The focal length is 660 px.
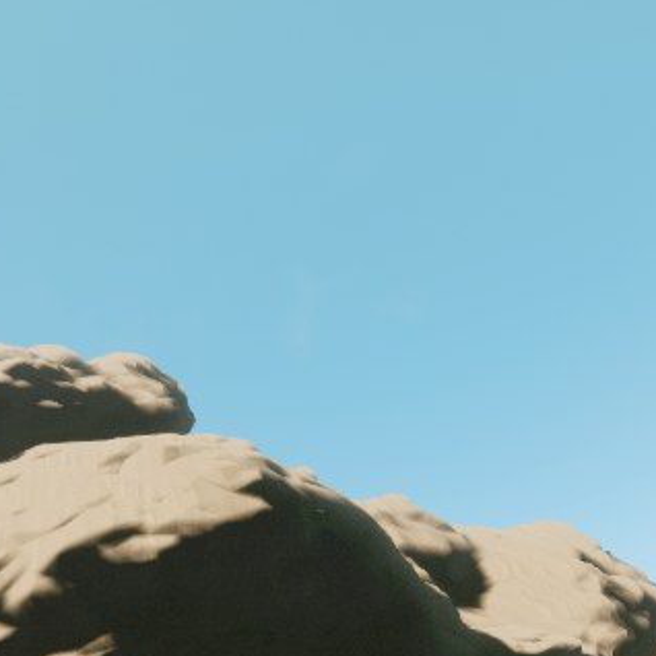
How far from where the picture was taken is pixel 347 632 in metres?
41.6

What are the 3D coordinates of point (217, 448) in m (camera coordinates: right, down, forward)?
(-8.13, 9.17, 47.12)

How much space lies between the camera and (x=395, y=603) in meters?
46.2

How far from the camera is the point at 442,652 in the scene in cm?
4527

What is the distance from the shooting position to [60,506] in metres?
38.2

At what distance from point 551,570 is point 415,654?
3810cm

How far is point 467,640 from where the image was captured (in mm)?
51522

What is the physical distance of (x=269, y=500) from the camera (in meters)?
42.6

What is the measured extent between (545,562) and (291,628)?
48.0 metres

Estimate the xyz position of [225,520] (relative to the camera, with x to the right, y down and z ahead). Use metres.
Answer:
(-6.20, 11.85, 38.11)

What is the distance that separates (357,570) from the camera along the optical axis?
149ft

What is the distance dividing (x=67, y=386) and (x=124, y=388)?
8184 millimetres

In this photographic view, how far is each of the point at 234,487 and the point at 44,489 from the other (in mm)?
13203

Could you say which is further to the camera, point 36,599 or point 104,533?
point 104,533

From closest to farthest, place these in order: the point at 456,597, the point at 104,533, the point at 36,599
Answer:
1. the point at 36,599
2. the point at 104,533
3. the point at 456,597

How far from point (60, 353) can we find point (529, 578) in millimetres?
58750

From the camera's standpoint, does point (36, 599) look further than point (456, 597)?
No

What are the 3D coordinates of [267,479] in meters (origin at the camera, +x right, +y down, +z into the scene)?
(-4.33, 10.96, 45.01)

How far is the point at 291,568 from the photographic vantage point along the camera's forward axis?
41107 millimetres

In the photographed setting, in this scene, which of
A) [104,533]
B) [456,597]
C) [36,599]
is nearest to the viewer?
[36,599]

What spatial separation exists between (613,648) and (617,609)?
8.55m

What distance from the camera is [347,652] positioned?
39.7 m
